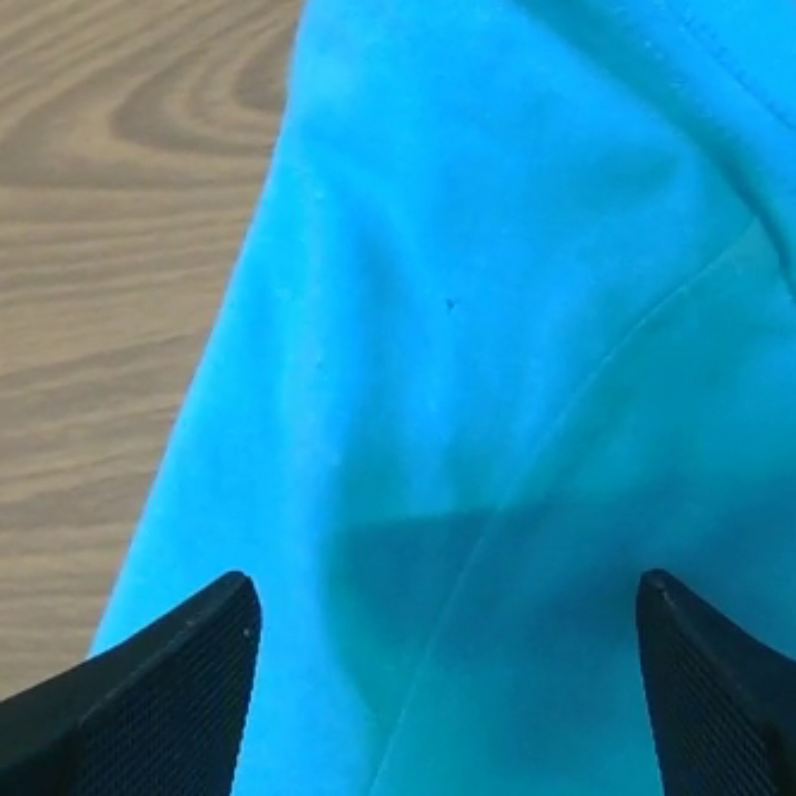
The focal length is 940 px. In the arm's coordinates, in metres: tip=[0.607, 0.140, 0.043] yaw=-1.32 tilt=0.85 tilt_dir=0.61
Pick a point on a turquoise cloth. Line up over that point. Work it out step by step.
Turquoise cloth: pixel (625, 283)
Going straight down, the gripper lands at: (476, 572)
Error right in the image ≈ 0.026 m
Error up in the image ≈ 0.048 m
Image right, in the arm's axes = (cos(yaw), sin(yaw)) = (cos(-1.32), sin(-1.32)) = (0.248, -0.969)
Image up, in the arm's axes = (-sin(yaw), cos(yaw)) = (0.969, 0.248)
Move = error right × image right + error up × image up = 0.026 × (0.248, -0.969) + 0.048 × (0.969, 0.248) = (0.053, -0.013) m
Goal = tip + move = (0.607, 0.140) + (0.053, -0.013) = (0.660, 0.127) m
Distance to move = √(0.053² + (-0.013)²) = 0.055 m
Already lined up (within 0.02 m)? 0.055 ≥ 0.02, so no
